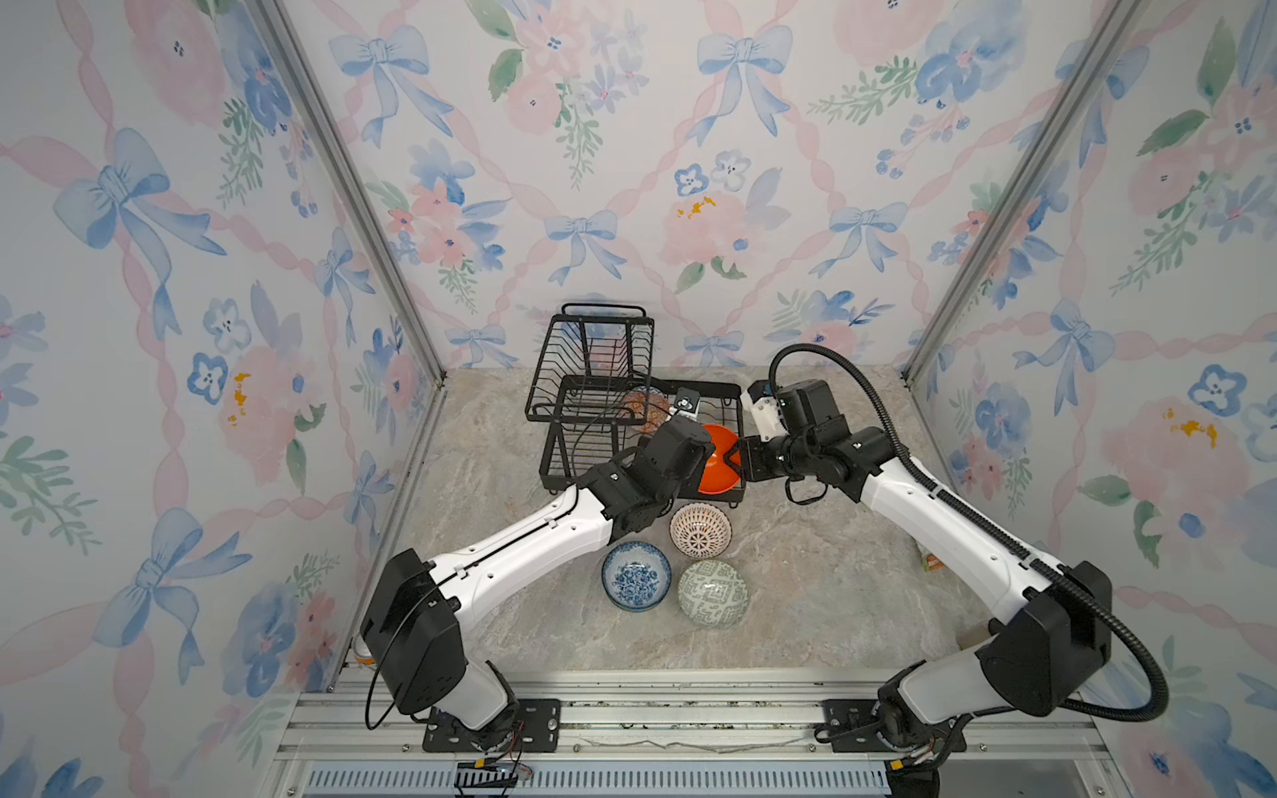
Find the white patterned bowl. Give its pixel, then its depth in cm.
(697, 530), 94.8 cm
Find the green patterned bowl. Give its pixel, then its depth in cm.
(713, 594), 87.3 cm
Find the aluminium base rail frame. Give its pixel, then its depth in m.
(622, 737), 0.748 m
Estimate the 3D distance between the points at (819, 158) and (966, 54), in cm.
24.0
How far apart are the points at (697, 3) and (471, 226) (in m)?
0.534
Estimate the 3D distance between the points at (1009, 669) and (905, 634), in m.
0.432
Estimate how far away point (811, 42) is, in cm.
76.0
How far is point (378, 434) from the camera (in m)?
1.012
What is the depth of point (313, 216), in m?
0.816
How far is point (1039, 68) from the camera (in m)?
0.780
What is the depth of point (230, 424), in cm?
63.0
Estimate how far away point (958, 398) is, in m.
1.096
